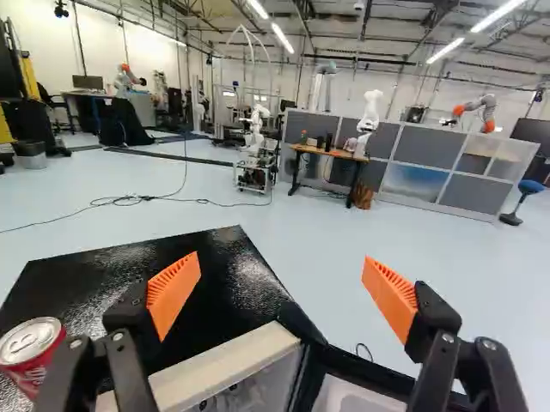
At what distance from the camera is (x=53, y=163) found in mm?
3113

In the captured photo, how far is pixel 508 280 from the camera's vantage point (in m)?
1.881

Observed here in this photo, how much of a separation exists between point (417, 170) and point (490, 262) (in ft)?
5.082

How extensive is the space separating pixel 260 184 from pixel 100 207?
188.3 cm

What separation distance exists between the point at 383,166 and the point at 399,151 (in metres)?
0.288

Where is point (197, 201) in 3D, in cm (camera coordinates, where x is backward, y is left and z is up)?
(-257.1, 108.0, 18.2)

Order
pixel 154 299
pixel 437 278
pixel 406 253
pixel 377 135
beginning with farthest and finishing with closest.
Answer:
pixel 377 135 → pixel 406 253 → pixel 437 278 → pixel 154 299

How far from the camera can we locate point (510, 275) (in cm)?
195.5

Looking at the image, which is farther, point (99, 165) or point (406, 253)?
point (99, 165)

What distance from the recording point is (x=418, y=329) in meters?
0.111

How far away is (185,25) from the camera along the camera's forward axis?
248.51 inches

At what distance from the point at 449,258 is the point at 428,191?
1.467 meters

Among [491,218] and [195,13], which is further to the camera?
[195,13]

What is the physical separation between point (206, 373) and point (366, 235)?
2327 mm

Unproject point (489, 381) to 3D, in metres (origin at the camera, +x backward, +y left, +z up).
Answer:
(-0.083, -0.087, -0.070)

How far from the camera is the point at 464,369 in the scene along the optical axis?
10.1cm

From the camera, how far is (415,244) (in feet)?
7.552

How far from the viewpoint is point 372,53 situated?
619.7 centimetres

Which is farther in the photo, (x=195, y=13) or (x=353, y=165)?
(x=195, y=13)

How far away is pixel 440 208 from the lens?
3.239m

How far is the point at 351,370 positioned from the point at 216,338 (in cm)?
21.7

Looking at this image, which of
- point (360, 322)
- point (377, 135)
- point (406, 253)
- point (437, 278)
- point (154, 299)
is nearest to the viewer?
point (154, 299)

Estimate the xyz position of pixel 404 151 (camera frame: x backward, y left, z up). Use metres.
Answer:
(-3.075, -1.805, 0.966)
